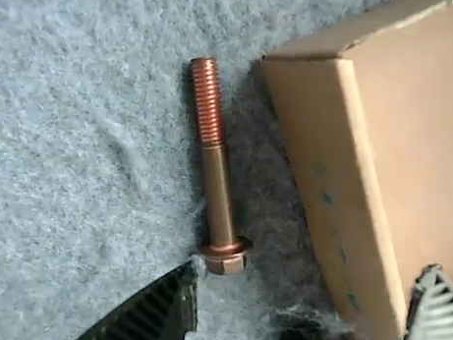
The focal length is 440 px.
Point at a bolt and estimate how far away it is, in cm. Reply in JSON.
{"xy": [216, 170], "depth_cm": 15.5}
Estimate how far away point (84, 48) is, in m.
0.140
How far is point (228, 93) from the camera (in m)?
0.157
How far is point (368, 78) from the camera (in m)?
0.167
